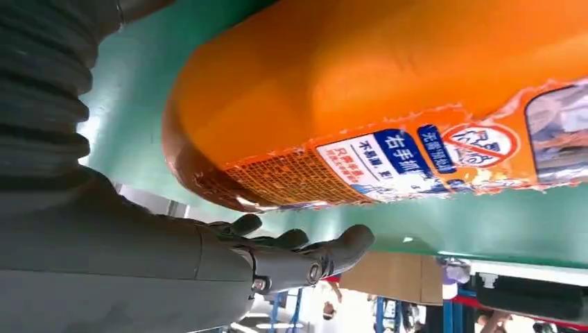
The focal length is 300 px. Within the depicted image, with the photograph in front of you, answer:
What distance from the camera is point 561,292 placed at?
0.68m

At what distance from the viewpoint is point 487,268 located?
2.263 feet

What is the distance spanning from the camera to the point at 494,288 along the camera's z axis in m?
0.76

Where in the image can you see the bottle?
(388, 89)

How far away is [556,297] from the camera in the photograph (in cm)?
68.5
